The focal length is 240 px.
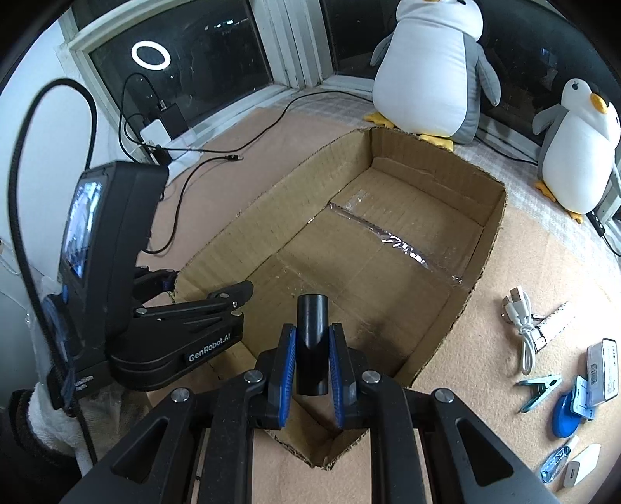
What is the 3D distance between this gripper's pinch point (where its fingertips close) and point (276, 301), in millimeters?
86

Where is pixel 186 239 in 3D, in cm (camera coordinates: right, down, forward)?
(-16.2, -3.9, 28.0)

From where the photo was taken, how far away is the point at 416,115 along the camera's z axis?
270mm

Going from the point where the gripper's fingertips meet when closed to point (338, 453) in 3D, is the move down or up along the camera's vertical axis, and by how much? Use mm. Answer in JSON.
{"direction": "down", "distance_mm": 56}

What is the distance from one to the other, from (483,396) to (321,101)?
0.56 meters

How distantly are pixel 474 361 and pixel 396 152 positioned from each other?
0.23 meters

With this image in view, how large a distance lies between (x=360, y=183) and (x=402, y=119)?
15.5 centimetres

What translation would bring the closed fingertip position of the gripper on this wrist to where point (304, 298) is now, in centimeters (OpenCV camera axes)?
(-0.5, -2.1, -0.5)

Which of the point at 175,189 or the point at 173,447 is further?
the point at 175,189

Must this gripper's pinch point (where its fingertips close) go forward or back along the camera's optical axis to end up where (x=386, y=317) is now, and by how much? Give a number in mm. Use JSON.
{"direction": "forward", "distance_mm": 55}

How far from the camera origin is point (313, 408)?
16.0cm

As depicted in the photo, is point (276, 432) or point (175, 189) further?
point (175, 189)

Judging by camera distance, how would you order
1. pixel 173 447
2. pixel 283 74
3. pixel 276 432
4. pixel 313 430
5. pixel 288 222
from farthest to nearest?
pixel 283 74 → pixel 288 222 → pixel 313 430 → pixel 276 432 → pixel 173 447

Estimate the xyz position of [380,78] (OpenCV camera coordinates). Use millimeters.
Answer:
(107, -297, 276)

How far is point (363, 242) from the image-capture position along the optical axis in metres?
0.22

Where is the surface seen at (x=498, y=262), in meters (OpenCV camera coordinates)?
(0.190, -0.007, 0.189)

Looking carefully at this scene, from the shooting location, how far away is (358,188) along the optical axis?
25.5 centimetres

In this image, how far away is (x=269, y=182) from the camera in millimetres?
300

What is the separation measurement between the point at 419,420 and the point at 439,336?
0.244 feet

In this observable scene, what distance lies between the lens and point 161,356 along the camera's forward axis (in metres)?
0.09

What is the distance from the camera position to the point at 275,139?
356 mm

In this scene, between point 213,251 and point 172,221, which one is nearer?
point 213,251

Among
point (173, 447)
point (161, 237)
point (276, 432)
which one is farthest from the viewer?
point (161, 237)

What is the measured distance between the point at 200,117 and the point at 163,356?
1.747 feet

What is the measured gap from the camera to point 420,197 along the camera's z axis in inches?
9.26

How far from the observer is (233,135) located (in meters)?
0.40

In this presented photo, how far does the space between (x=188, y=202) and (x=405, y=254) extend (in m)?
0.31
